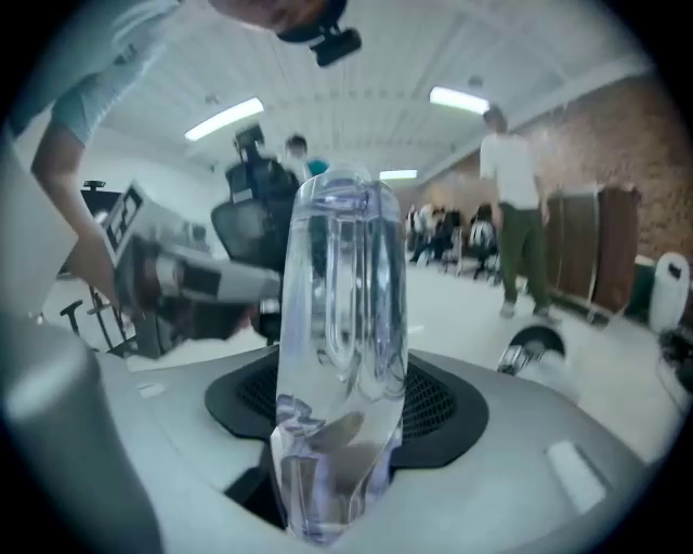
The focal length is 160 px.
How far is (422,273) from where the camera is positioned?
2.802 metres

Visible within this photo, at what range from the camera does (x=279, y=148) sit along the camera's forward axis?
9.706 ft

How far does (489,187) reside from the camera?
8.047 ft

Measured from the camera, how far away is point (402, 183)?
206.64 inches

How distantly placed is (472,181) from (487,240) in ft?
6.793

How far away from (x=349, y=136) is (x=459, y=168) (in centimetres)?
277.0

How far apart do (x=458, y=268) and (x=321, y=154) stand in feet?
12.873

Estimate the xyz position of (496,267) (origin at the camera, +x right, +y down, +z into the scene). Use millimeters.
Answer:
(2294, -11, 1964)

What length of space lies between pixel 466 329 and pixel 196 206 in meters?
5.040

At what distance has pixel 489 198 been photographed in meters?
2.522

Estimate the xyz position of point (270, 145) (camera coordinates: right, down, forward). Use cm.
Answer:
(-154.3, -254.6, 275.1)

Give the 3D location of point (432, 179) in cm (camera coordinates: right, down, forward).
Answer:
(275.3, -281.4, 442.8)

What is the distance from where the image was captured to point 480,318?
1180mm

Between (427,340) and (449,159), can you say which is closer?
(427,340)

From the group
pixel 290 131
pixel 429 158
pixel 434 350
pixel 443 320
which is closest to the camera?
pixel 434 350

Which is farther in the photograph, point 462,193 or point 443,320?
point 462,193

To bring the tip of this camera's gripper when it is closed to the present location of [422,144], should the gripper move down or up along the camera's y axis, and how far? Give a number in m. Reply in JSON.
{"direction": "up", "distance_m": 3.110}

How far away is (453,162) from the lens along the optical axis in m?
3.345

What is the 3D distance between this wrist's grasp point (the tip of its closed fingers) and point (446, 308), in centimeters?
178.0

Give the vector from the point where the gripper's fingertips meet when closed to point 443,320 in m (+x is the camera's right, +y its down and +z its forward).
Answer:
(0.898, 0.421, 1.213)

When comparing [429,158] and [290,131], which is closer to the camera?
[290,131]

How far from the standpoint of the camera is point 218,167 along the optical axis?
2.990 meters

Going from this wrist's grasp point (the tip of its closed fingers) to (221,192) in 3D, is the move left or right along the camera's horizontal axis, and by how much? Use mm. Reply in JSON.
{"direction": "left", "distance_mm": 3047}

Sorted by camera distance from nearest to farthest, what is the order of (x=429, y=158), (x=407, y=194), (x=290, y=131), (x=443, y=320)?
(x=443, y=320), (x=290, y=131), (x=429, y=158), (x=407, y=194)

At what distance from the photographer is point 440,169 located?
3958 mm

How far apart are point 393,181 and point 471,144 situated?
2922 mm

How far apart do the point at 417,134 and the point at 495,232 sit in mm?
2689
